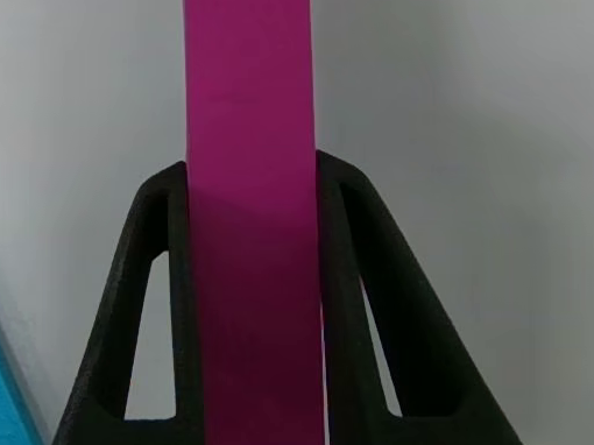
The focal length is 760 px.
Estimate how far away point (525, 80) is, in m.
0.159
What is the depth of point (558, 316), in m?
0.156
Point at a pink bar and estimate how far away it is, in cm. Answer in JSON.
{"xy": [249, 23], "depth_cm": 11.7}
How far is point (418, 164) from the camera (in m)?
0.158
